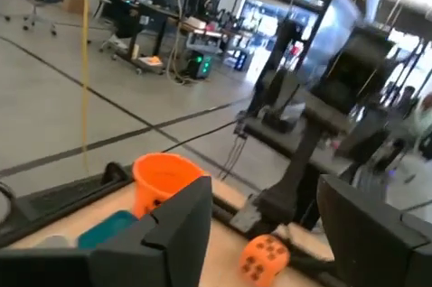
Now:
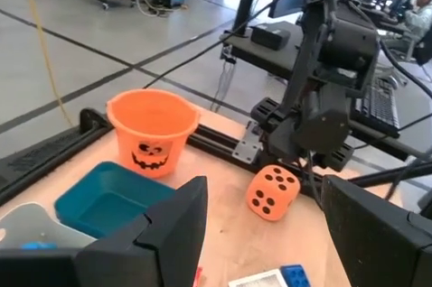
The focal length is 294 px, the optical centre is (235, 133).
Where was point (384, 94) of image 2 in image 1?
[380, 184]
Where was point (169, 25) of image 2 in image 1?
[191, 94]
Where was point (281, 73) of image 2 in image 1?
[286, 153]
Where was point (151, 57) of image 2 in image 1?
[170, 120]
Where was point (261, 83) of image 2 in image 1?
[270, 158]
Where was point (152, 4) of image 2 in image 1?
[179, 74]
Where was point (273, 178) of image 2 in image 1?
[264, 247]
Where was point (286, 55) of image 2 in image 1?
[292, 138]
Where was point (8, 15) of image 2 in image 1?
[55, 69]
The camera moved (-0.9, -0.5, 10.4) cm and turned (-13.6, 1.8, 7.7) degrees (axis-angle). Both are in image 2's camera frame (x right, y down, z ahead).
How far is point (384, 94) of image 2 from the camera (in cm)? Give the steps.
In image 1: (380, 184)
Lens distortion: small
Without the rotation = (380, 184) rotated by (13.6, -1.8, -7.7) degrees = (369, 95)
Shift in x = 369 - 384 = -15 px
Pixels from centre = 369 - 235 = 134 px
Depth = (focal length * move right - pixels from centre * move ahead) / shift = (294 * (-0.9) - 134 * 10.4) / (-15) = (-264.6 - 1393.6) / (-15) = -1658.2 / (-15) = 110.5 cm
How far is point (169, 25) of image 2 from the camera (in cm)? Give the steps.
In image 1: (191, 94)
Lens distortion: small
Without the rotation = (191, 94) rotated by (13.6, -1.8, -7.7) degrees = (168, 27)
Shift in y = 27 - 25 = 2 px, too small to triangulate
Depth: about 396.8 cm
